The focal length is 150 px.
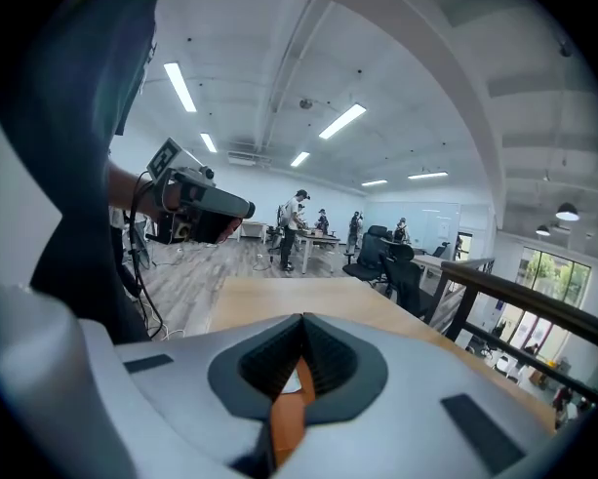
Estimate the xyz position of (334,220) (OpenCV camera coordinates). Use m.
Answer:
(1.421, -0.751, 5.826)

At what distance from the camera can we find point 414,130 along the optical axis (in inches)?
102.20

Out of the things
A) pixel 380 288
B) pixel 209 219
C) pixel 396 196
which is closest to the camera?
pixel 209 219

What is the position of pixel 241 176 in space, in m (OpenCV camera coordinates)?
(-2.057, -2.263, 4.826)

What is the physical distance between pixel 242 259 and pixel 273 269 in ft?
2.855

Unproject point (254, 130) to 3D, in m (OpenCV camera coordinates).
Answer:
(-1.298, -3.145, 3.574)

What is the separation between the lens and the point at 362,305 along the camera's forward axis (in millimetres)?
624

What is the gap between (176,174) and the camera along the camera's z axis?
165mm

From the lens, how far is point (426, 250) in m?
4.010

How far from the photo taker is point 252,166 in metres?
4.856

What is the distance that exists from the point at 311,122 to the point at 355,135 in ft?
4.231

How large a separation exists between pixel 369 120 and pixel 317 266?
3815 mm

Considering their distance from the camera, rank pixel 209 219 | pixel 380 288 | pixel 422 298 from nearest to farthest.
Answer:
pixel 209 219
pixel 422 298
pixel 380 288

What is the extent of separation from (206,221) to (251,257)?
11.388 feet

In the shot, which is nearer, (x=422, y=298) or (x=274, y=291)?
(x=274, y=291)

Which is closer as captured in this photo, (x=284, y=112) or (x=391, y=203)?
(x=284, y=112)

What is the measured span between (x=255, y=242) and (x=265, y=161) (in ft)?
9.558

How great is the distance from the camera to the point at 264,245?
485.2 cm

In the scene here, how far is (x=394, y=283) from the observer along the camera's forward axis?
4.353 feet

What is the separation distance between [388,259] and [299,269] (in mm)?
2172

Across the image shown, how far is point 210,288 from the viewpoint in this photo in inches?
73.00

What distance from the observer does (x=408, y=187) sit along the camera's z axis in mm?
4690

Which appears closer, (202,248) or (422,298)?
(422,298)
